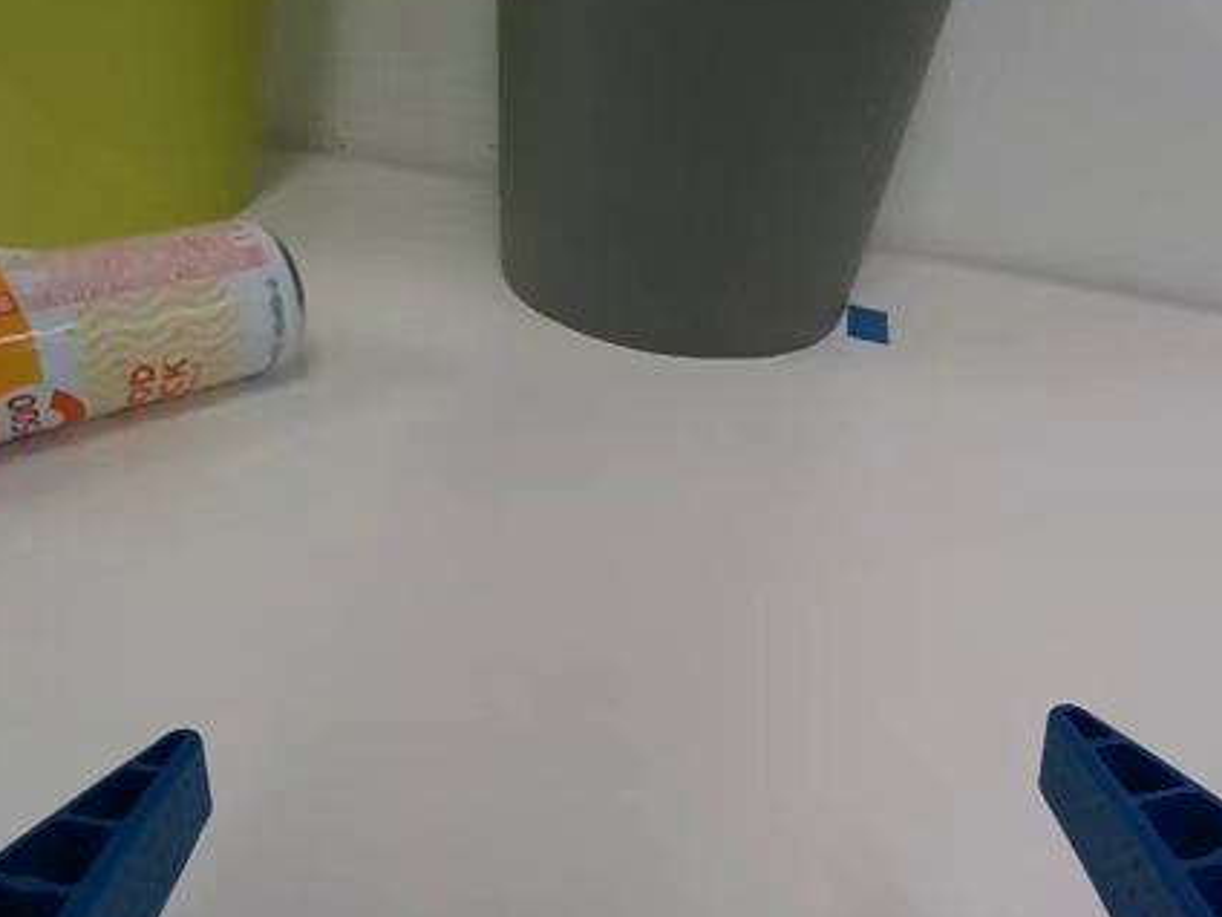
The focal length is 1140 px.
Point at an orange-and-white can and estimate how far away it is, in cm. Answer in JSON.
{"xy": [12, 347], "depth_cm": 31.1}
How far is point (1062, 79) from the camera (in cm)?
55.6
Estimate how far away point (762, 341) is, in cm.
46.1
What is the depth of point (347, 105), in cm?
60.8
